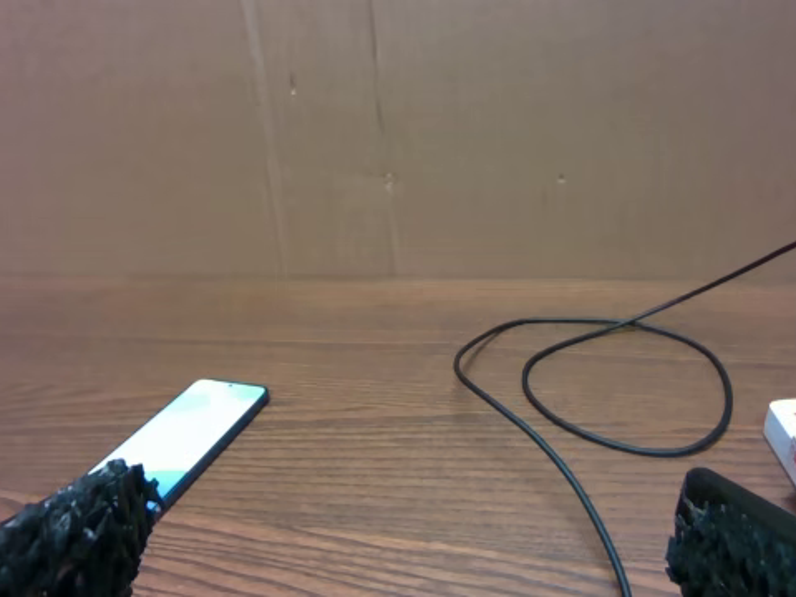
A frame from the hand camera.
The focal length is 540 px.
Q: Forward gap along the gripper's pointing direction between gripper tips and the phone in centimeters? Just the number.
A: 24.7
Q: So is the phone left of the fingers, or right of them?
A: left
